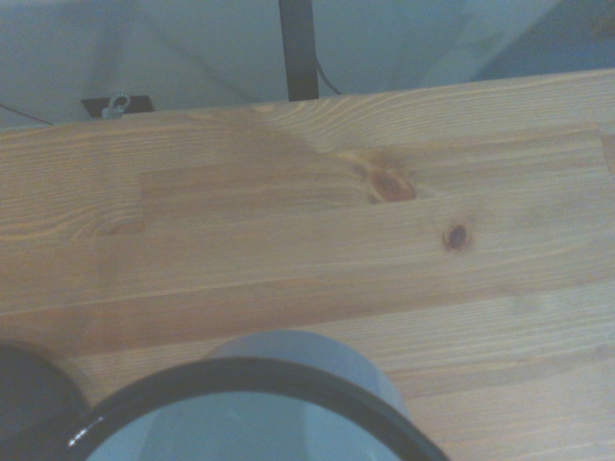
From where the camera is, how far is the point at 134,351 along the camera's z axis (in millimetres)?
394

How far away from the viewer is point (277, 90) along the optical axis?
3.479 ft

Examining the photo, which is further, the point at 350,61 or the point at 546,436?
the point at 350,61

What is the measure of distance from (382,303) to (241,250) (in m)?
0.107

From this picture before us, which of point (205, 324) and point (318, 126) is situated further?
point (318, 126)

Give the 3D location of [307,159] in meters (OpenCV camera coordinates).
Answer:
(0.002, -0.058, 0.431)

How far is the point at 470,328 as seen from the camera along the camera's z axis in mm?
412

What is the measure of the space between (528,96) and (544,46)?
2.211 feet

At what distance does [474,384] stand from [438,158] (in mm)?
165

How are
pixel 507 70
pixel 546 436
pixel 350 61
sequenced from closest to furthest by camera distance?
1. pixel 546 436
2. pixel 350 61
3. pixel 507 70

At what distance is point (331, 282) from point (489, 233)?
12.2 cm

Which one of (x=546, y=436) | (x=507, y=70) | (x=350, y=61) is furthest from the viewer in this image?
(x=507, y=70)

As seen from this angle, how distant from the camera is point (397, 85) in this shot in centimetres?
110.8

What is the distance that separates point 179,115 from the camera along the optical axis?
0.432 metres

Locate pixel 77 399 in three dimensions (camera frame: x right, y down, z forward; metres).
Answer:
(-0.148, 0.105, 0.382)

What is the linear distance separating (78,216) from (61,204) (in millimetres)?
15

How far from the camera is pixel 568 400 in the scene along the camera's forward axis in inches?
15.95

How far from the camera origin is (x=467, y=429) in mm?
397

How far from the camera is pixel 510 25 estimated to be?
3.113 feet

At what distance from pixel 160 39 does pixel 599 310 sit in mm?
705

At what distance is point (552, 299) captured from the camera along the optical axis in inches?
16.51

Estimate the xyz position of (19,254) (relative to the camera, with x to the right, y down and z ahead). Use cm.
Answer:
(-19.6, 1.2, 40.4)
